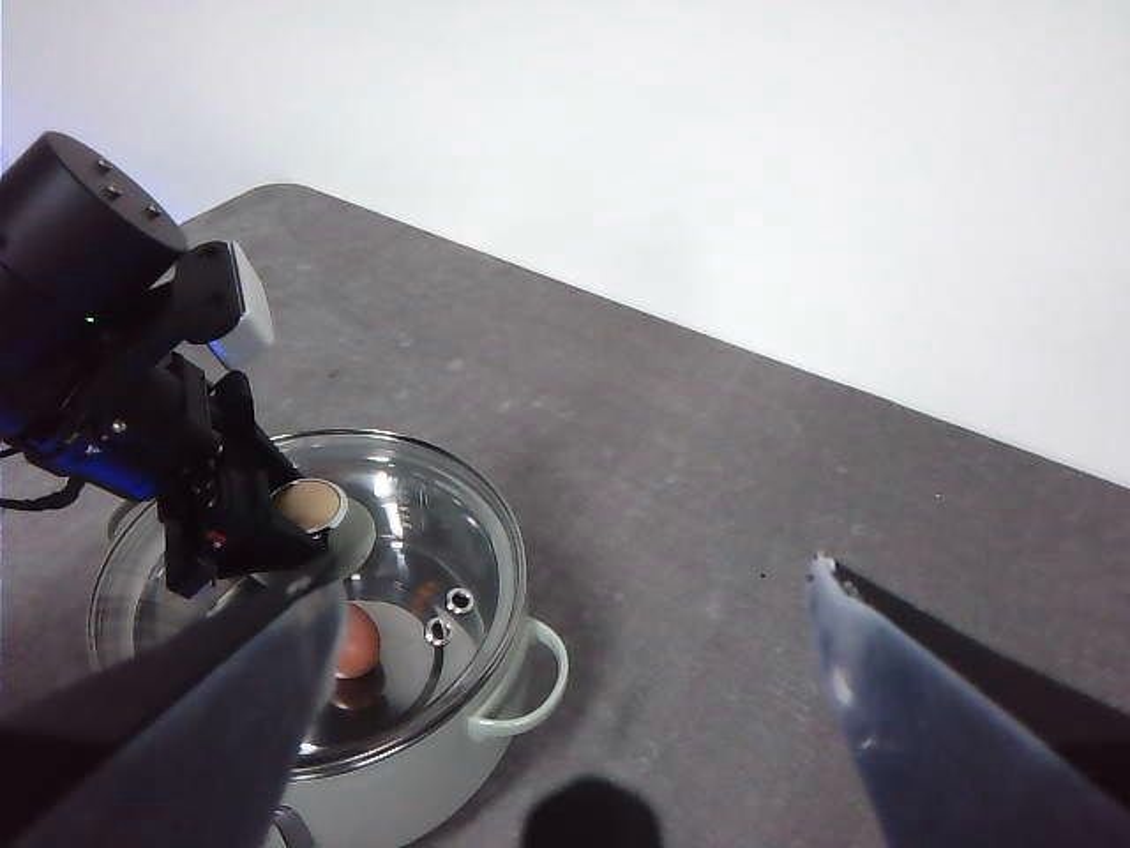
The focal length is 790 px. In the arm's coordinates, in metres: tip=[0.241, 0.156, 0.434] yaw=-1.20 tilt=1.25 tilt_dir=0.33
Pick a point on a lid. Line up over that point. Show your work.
Lid: pixel (442, 578)
Where the gripper would land: below the picture
Error right in the picture ~ -0.051 m
Error up in the picture ~ 0.273 m
Picture right, in the arm's axes = (cos(yaw), sin(yaw)) = (cos(-1.20), sin(-1.20)) = (0.362, -0.932)
Picture up, in the arm's axes = (-sin(yaw), cos(yaw)) = (0.932, 0.362)
Move = error right * picture right + error up * picture up = -0.051 * (0.362, -0.932) + 0.273 * (0.932, 0.362) = (0.236, 0.146) m
New position = tip + move = (0.241, 0.156) + (0.236, 0.146) = (0.477, 0.302) m
Distance to move = sqrt(0.236**2 + 0.146**2) = 0.278 m
Lined up to begin with (within 0.02 m)? 0.278 >= 0.02, so no
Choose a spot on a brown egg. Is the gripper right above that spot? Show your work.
Brown egg: pixel (359, 658)
Where the gripper would land: below the picture
Error right in the picture ~ -0.093 m
Error up in the picture ~ 0.203 m
Picture right, in the arm's axes = (cos(yaw), sin(yaw)) = (cos(-1.20), sin(-1.20)) = (0.362, -0.932)
Picture up, in the arm's axes = (-sin(yaw), cos(yaw)) = (0.932, 0.362)
Move = error right * picture right + error up * picture up = -0.093 * (0.362, -0.932) + 0.203 * (0.932, 0.362) = (0.156, 0.160) m
New position = tip + move = (0.241, 0.156) + (0.156, 0.160) = (0.397, 0.316) m
Distance to move = sqrt(0.156**2 + 0.160**2) = 0.223 m
Lined up (within 0.02 m)? 0.223 >= 0.02, so no
